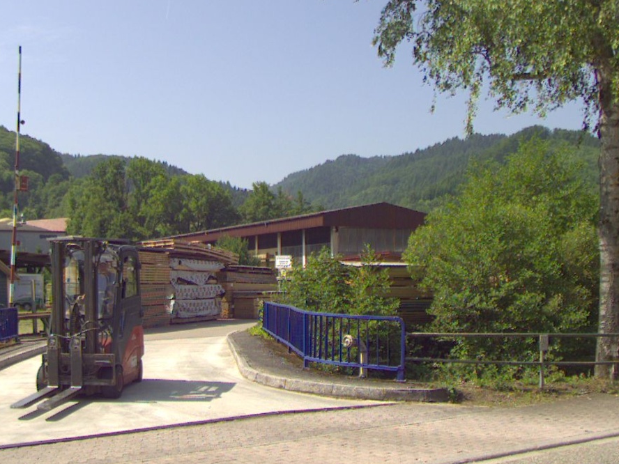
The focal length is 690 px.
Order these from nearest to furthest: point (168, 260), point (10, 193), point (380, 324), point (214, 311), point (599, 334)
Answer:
point (599, 334) < point (10, 193) < point (380, 324) < point (168, 260) < point (214, 311)

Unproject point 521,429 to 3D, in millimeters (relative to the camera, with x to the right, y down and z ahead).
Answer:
(2286, 2099, 7883)

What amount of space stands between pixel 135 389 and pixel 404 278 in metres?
18.5

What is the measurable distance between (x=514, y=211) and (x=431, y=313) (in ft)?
14.2

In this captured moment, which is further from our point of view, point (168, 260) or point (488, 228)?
point (168, 260)

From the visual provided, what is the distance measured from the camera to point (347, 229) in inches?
2905

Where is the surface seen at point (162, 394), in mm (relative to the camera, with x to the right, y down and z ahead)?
(-1992, 2129, 9043)

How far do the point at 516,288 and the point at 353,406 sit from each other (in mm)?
16371

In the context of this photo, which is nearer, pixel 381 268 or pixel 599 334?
pixel 599 334

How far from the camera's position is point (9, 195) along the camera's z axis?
17.6m

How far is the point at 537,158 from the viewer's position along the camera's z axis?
1112 inches

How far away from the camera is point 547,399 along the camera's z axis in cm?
989

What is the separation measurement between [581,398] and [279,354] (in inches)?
198

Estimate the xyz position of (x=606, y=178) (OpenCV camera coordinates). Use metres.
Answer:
(4.56, -0.77, 11.78)

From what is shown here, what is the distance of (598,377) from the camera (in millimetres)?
11276

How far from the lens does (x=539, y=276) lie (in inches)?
957

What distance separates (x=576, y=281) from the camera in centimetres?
2607

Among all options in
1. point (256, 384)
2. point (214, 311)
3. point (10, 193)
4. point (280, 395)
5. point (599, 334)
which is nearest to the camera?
point (280, 395)

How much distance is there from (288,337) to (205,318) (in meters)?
16.5

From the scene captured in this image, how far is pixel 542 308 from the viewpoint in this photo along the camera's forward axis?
902 inches

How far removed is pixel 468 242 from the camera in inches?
944

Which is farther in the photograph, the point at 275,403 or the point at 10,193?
the point at 10,193

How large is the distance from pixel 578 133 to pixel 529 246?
451 inches
